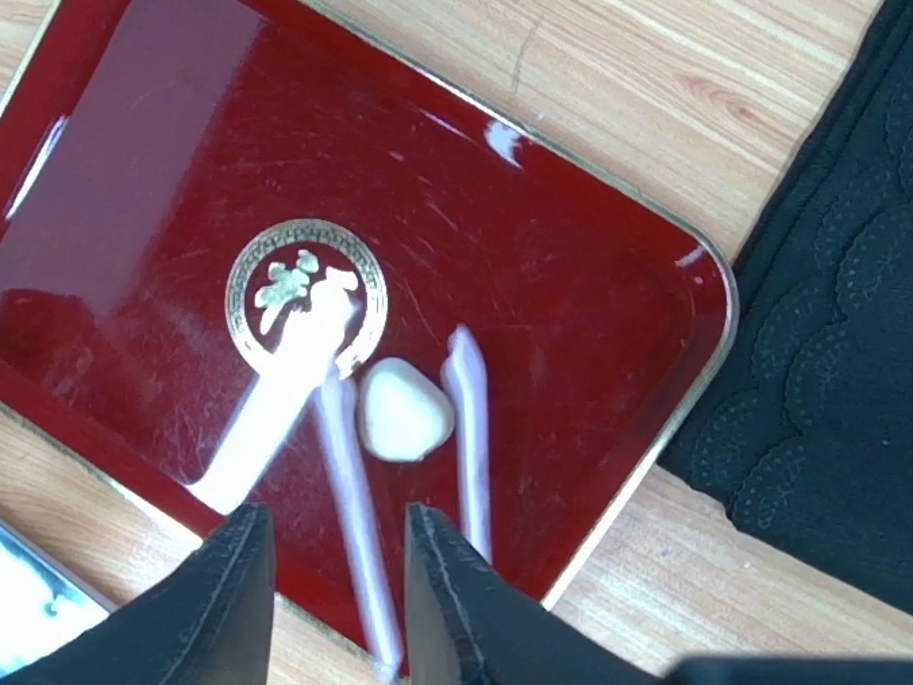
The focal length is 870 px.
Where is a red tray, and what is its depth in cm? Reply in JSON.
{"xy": [207, 122], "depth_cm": 29.6}
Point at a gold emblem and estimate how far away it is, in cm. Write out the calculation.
Location: (309, 260)
Opposite edges: (226, 292), (386, 300)
Apparent span = sqrt((386 - 226)^2 + (300 - 292)^2) = 160 px
Real span: about 5.5 cm
Distance = focal length * real span / apparent span = 870 * 5.5 / 160 = 29.9 cm
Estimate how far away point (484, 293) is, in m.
0.284
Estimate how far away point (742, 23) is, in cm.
26.7
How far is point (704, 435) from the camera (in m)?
0.266
